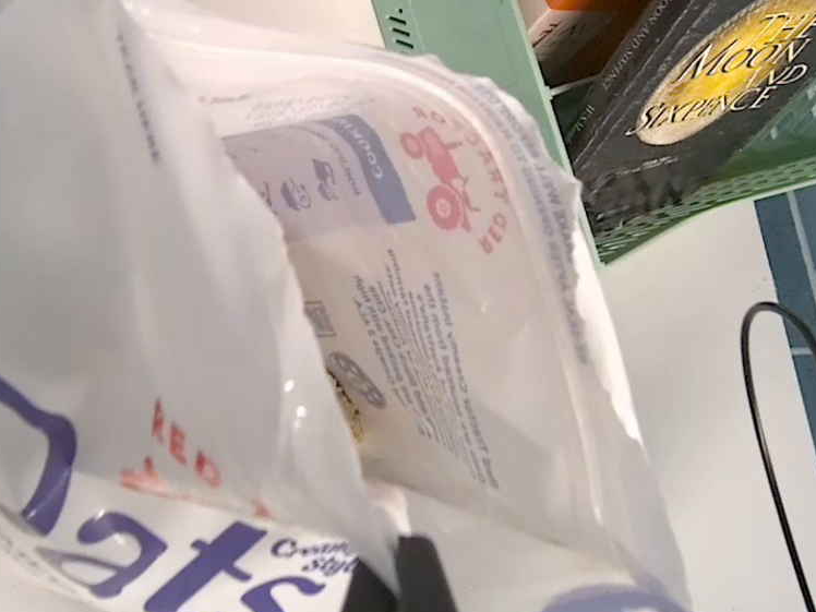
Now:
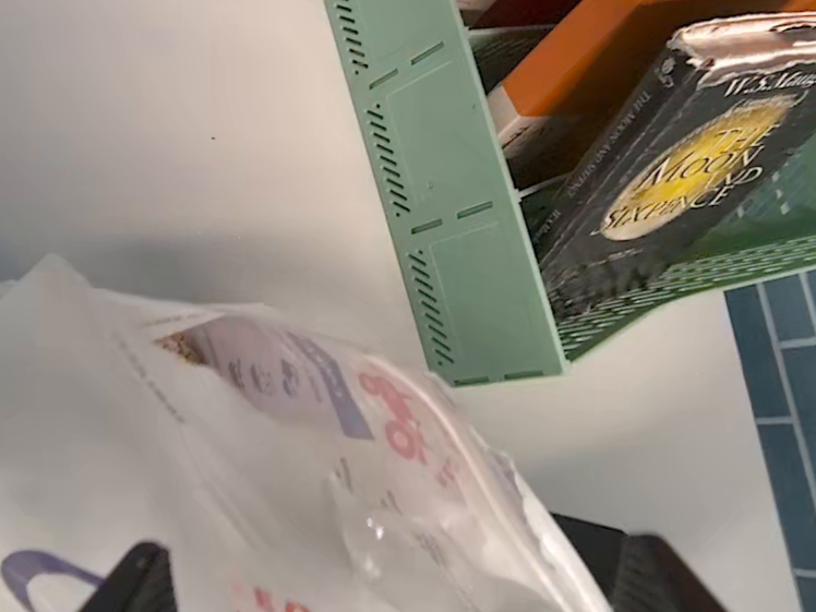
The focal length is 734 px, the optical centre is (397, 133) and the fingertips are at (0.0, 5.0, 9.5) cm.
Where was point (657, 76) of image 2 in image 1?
out of view
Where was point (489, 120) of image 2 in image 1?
[518, 15]
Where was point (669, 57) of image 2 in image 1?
out of view
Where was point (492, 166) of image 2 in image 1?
[522, 62]
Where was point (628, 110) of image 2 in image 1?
out of view
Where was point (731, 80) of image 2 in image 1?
out of view
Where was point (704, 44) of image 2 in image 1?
out of view
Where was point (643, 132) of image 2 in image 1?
[685, 10]
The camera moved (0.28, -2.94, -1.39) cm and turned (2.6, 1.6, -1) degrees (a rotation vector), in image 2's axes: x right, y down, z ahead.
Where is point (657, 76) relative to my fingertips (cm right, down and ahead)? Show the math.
Match in image 1: out of view, so can't triangulate
Depth ~ 28.5 cm
Right of the camera = (x - centre x) * depth / focal length = (657 - 397) * 28.5 / 734 = 10.1 cm
Down from the camera = (y - centre y) * depth / focal length = (76 - 133) * 28.5 / 734 = -2.2 cm
From the fingertips = (right, down, depth) - fingertips = (10.1, -2.2, 28.5) - (0.0, 5.0, 9.5) = (10.1, -7.2, 19.0) cm
Between the fingers? no
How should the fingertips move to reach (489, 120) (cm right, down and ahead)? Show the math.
Match in image 1: (518, 15)
Lens distortion: small, but non-square pixels can throw off triangulation
Depth ~ 35.5 cm
Right of the camera = (x - centre x) * depth / focal length = (489 - 397) * 35.5 / 734 = 4.4 cm
Down from the camera = (y - centre y) * depth / focal length = (120 - 133) * 35.5 / 734 = -0.6 cm
From the fingertips = (right, down, depth) - fingertips = (4.4, -0.6, 35.5) - (0.0, 5.0, 9.5) = (4.4, -5.6, 26.0) cm
Between the fingers? no
